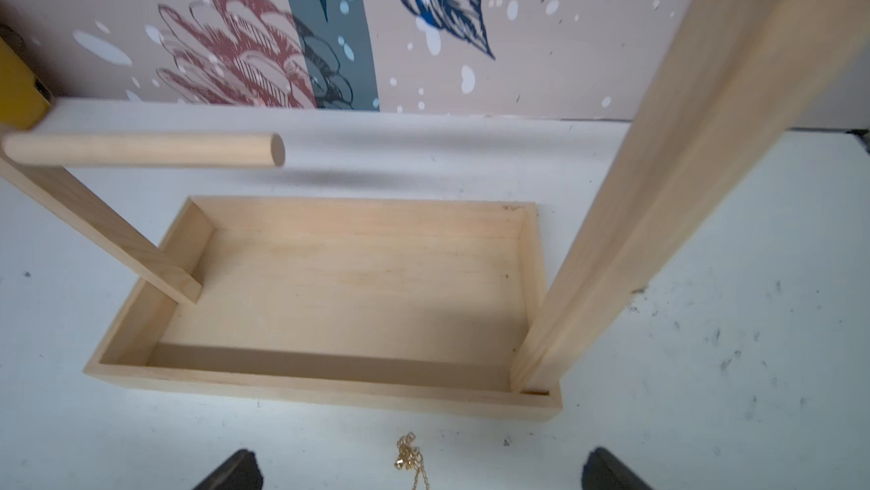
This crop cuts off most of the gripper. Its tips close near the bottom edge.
For a straight-on approach to the post seen at (47, 184), shift the end effector 19.8 cm to the left and 5.2 cm up.
Along where the gripper points, the separation between its tips and the post seen at (47, 184) is 11.0 cm.
